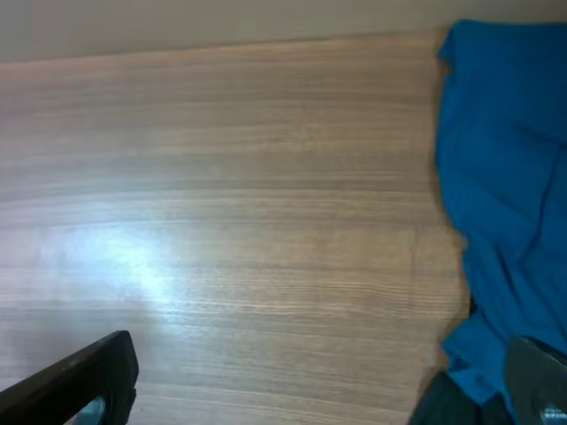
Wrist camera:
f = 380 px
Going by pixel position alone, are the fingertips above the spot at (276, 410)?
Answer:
yes
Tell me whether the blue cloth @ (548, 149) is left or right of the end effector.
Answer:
right
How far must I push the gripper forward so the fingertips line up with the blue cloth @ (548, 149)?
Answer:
357 millimetres
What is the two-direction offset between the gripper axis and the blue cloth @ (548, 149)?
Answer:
right: 250 millimetres, down: 45 millimetres
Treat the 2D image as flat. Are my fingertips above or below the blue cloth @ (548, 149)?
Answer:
below
